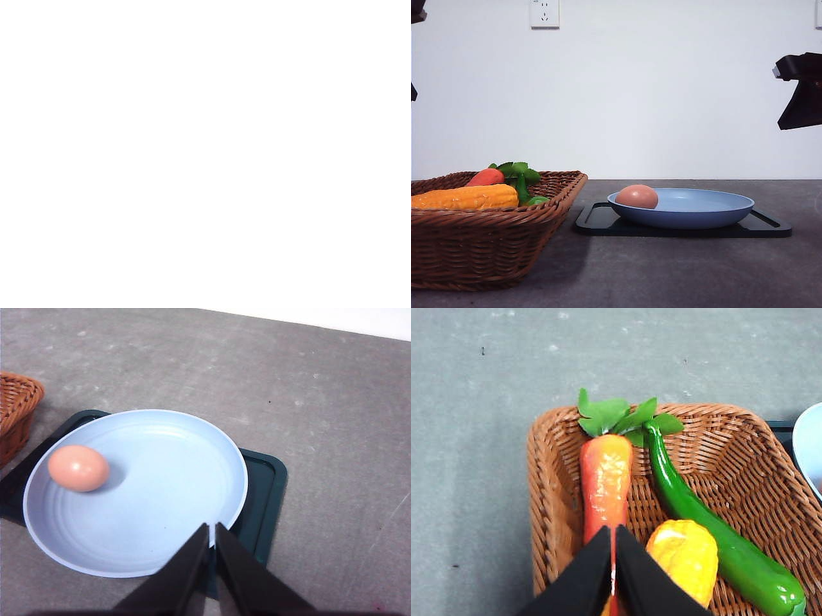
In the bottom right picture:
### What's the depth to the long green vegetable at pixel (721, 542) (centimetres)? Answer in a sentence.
The long green vegetable at pixel (721, 542) sits 27.4 centimetres from the camera.

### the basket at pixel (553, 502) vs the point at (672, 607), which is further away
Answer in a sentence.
Of the two, the basket at pixel (553, 502) and the point at (672, 607), the farther is the basket at pixel (553, 502).

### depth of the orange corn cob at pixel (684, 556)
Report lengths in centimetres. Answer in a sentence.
Looking through the camera, the orange corn cob at pixel (684, 556) is about 24.0 centimetres away.

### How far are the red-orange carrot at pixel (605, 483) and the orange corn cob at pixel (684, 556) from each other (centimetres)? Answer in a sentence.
From the red-orange carrot at pixel (605, 483) to the orange corn cob at pixel (684, 556) it is 6.9 centimetres.

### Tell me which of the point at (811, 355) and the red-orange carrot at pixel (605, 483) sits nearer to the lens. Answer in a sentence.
Between the point at (811, 355) and the red-orange carrot at pixel (605, 483), the one closer to the camera is the red-orange carrot at pixel (605, 483).

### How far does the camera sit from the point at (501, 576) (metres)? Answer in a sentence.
Along the camera's viewing axis, the point at (501, 576) is 0.278 metres out.

